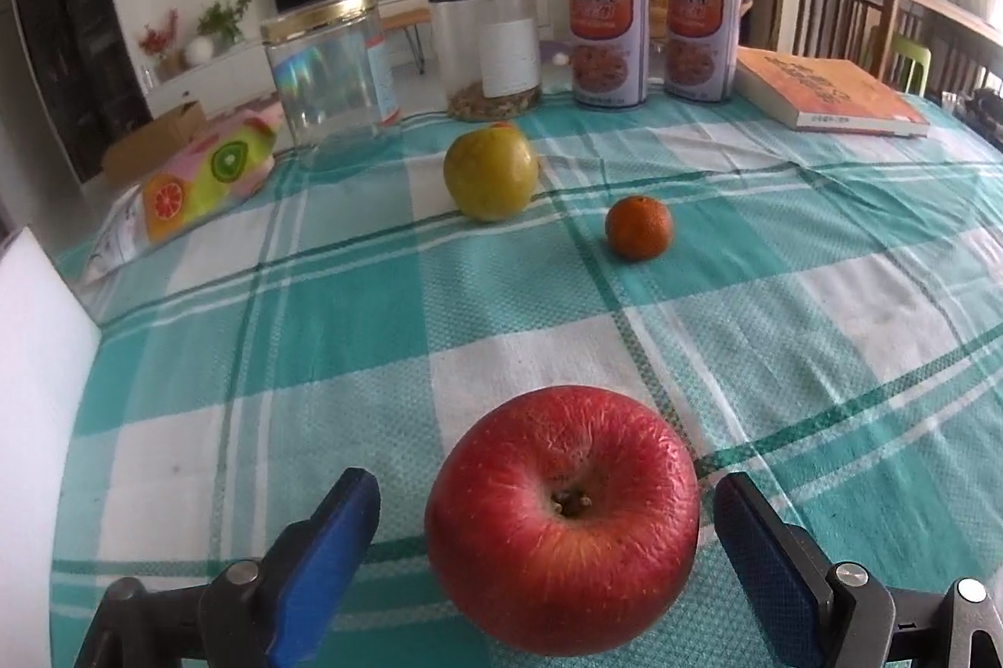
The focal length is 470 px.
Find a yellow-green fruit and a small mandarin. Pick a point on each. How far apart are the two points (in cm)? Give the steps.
Yellow-green fruit: at (489, 172), depth: about 22.1 cm
Small mandarin: at (638, 225), depth: about 20.7 cm
Difference in the image plane: about 7.6 cm
Depth difference = 22.1 - 20.7 = 1.4 cm
Total distance = sqrt(difference in the image plane^2 + depth difference^2) = sqrt(7.6^2 + 1.4^2) = 7.7 cm
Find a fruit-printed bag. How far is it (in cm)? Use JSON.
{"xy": [195, 185], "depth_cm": 26.8}
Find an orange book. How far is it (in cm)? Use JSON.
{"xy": [829, 89], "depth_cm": 33.8}
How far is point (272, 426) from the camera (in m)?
0.170
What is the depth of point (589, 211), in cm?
24.9
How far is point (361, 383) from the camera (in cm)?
18.2
